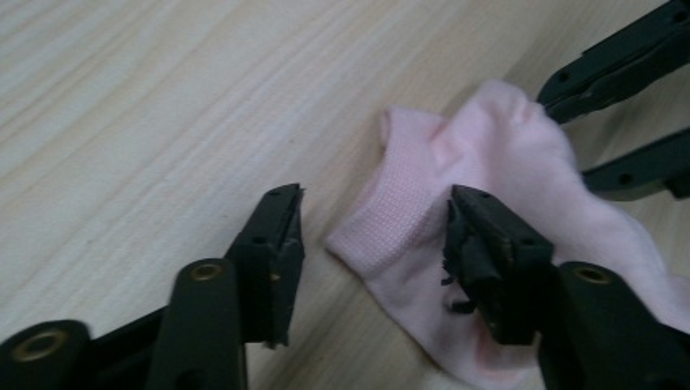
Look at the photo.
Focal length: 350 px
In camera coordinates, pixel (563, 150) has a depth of 0.098 meters.
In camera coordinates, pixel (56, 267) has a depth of 0.103 meters.
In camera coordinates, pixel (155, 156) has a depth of 0.115 meters.
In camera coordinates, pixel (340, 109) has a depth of 0.129 meters.
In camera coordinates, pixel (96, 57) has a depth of 0.123 meters.
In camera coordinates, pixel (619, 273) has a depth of 0.068 meters.
